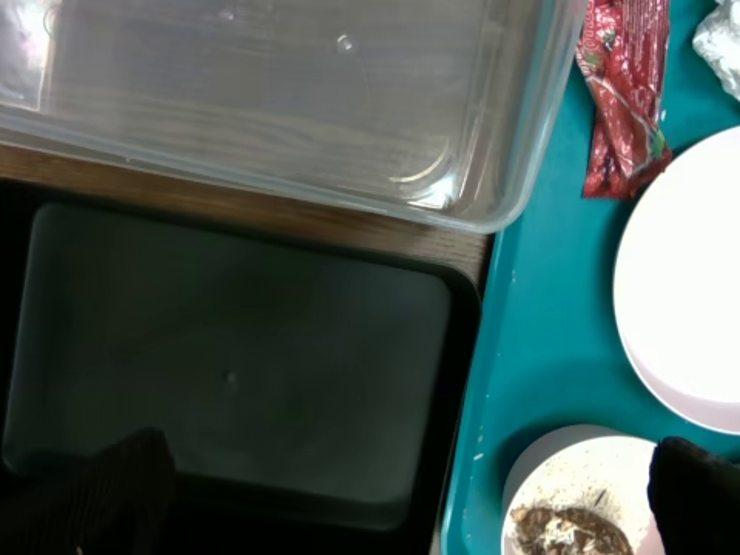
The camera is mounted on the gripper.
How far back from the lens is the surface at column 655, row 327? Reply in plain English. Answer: Along the camera's viewing axis, the surface at column 655, row 327 is 29.6 cm out.
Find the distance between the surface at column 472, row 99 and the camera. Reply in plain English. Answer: In this image, the depth of the surface at column 472, row 99 is roughly 29.0 cm.
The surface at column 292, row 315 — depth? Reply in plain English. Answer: In this image, the depth of the surface at column 292, row 315 is roughly 30.9 cm.
